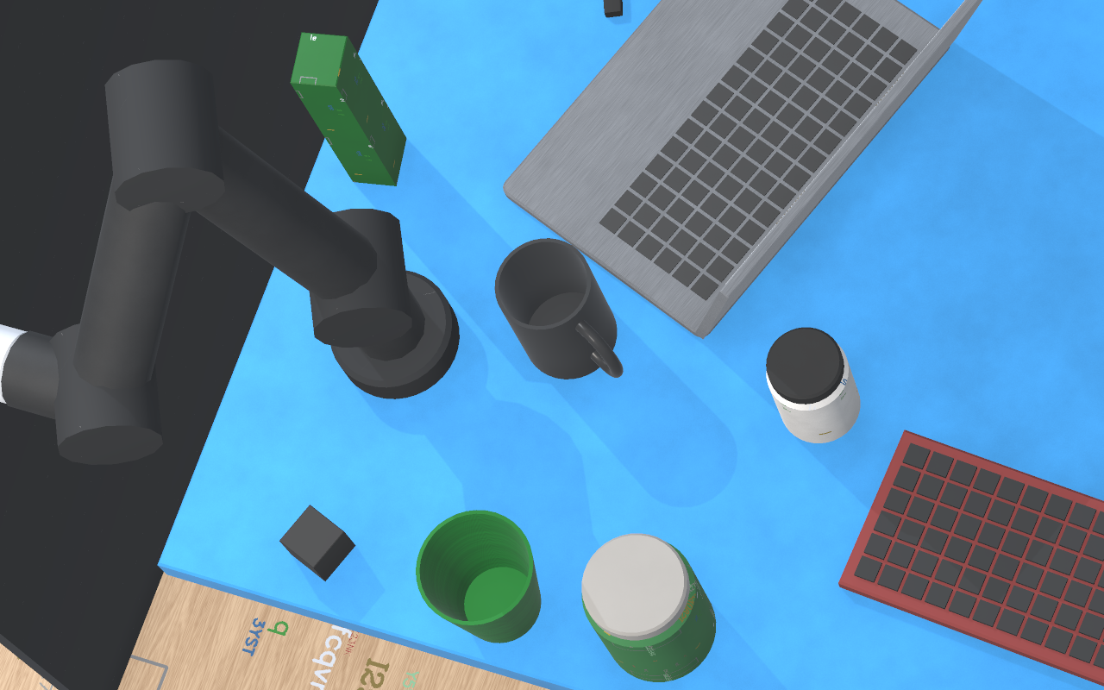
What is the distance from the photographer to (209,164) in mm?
2388

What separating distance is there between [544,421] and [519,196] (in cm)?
18.8

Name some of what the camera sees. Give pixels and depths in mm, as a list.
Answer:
- mug (557, 310): 2786 mm
- cube (317, 542): 2721 mm

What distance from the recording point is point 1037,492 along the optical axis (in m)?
2.64

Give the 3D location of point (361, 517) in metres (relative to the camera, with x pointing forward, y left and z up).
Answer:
(2.761, 0.148, -0.135)

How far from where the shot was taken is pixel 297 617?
360.2 cm

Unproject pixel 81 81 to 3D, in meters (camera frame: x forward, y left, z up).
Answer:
(3.180, 0.422, 0.236)

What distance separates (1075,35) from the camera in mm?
2785

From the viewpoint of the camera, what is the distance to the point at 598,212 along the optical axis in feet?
9.19

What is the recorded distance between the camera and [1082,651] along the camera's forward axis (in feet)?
8.51

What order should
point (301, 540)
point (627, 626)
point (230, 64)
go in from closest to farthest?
point (627, 626), point (301, 540), point (230, 64)

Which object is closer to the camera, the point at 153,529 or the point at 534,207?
the point at 534,207

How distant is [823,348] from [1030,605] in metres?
0.24

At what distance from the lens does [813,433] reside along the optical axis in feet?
8.80

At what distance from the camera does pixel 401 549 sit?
274.5cm

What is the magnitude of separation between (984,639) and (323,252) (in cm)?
56.4

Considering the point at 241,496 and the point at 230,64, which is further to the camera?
the point at 230,64

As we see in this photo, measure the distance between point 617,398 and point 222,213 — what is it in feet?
1.36
